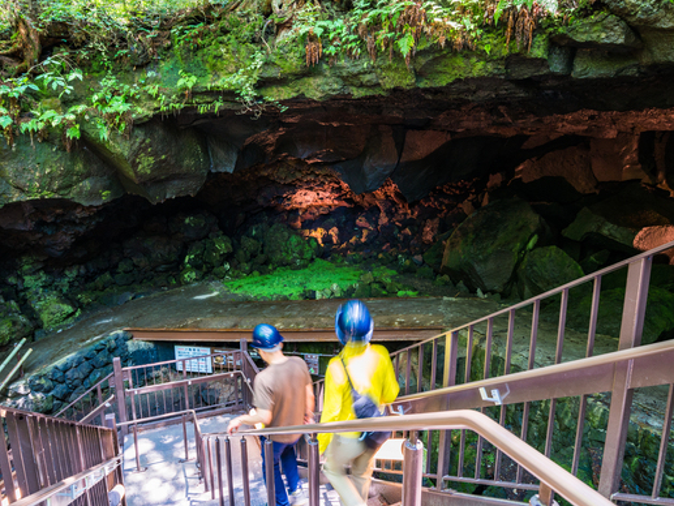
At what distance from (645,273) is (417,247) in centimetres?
1173

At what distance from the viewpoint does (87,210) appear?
890cm

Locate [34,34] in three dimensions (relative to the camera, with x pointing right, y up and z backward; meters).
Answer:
(-5.13, 3.70, -6.18)

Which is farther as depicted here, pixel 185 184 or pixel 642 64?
pixel 185 184

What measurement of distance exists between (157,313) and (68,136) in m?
4.72

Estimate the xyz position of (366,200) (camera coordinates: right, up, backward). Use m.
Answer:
(1.04, 1.91, -14.13)

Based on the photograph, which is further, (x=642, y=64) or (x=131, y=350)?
(x=131, y=350)

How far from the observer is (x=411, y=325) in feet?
24.2

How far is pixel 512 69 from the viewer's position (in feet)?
18.7

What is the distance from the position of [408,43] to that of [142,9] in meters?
4.67

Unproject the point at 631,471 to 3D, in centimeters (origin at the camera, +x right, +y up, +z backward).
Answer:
(290, -216, -405)

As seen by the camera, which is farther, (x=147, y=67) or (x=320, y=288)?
(x=320, y=288)

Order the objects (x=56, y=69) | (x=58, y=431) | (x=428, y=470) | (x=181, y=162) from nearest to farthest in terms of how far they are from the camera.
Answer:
(x=58, y=431)
(x=428, y=470)
(x=56, y=69)
(x=181, y=162)

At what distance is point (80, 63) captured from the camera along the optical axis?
21.0ft

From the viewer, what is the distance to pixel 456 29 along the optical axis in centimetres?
528

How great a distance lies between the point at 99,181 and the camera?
24.7 ft

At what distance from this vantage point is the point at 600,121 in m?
8.55

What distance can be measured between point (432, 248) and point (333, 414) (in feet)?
36.8

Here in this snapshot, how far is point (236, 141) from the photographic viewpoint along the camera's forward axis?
867 centimetres

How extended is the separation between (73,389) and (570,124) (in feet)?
40.0

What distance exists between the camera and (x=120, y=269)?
1165cm

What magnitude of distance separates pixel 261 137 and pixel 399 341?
579 centimetres

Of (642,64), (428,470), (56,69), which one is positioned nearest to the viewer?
(428,470)
